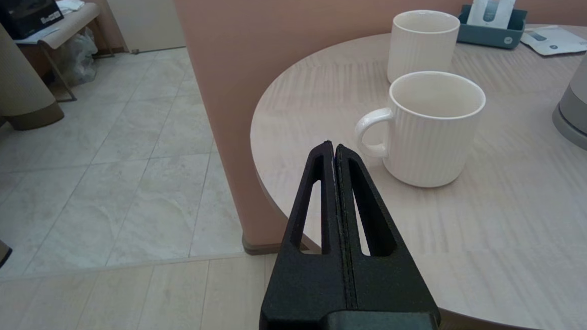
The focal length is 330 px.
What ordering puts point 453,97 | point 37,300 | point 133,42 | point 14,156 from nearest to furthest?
point 453,97
point 37,300
point 14,156
point 133,42

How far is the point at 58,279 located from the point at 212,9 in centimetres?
101.2

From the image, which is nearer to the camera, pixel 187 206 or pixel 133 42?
pixel 187 206

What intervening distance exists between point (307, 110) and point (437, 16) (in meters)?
0.234

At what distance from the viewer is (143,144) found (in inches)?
58.65

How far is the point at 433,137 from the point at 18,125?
76.65 inches

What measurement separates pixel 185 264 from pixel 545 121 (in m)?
1.018

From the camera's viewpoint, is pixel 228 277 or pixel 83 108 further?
pixel 83 108

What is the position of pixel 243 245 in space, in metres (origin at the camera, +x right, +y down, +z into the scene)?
(-0.169, 0.267, 1.085)

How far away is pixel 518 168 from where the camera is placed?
1.174 feet

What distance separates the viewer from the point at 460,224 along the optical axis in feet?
1.008

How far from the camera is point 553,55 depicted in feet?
1.758

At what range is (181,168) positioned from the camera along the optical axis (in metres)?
1.375

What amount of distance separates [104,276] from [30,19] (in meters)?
1.320

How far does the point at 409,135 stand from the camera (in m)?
0.307

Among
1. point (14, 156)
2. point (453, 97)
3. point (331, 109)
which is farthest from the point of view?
point (14, 156)

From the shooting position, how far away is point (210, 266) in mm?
1059

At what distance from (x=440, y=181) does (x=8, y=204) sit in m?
1.610

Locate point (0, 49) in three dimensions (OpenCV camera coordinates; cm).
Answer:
(-122.5, -48.1, 139.4)

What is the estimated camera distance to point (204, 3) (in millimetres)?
591

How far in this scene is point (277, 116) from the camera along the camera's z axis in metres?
0.462

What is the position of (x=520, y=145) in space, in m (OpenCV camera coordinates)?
(0.272, -0.024, 0.384)

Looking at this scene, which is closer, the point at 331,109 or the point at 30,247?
the point at 331,109
